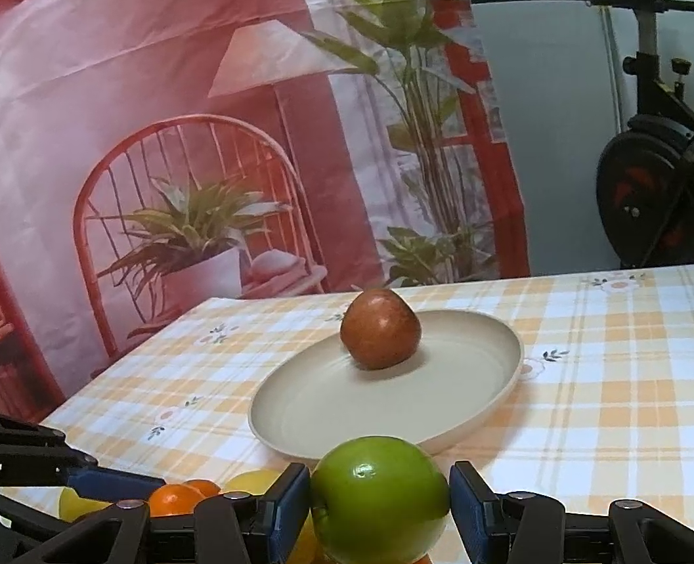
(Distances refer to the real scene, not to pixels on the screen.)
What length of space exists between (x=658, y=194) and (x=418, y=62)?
28.86 inches

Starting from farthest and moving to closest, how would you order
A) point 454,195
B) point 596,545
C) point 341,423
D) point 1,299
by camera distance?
1. point 454,195
2. point 1,299
3. point 341,423
4. point 596,545

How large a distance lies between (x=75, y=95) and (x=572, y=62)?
1417mm

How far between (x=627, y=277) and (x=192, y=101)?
0.704 meters

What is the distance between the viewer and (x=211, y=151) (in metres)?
0.800

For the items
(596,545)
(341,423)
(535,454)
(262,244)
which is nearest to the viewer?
(596,545)

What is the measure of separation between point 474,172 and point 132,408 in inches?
32.68

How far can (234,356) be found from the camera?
526 mm

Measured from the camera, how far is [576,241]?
150.1 centimetres

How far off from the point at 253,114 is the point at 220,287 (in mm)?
310

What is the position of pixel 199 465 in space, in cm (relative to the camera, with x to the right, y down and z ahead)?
(-11.3, 13.4, 33.8)

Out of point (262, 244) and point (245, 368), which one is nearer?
point (245, 368)

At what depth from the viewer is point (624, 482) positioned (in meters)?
0.201

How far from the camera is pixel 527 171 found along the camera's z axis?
1.438 metres

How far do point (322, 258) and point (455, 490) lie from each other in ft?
2.672

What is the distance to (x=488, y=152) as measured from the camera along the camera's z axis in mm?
1030

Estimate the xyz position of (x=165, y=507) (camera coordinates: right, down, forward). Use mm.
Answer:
(-92, 107, 212)

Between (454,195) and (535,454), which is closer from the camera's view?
(535,454)

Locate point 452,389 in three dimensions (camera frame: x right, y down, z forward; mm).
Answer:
(73, 73, 329)

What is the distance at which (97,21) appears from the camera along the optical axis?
2.195 feet

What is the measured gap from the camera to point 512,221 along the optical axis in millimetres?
1080

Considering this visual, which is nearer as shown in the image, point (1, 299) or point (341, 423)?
point (341, 423)

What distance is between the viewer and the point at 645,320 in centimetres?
33.8
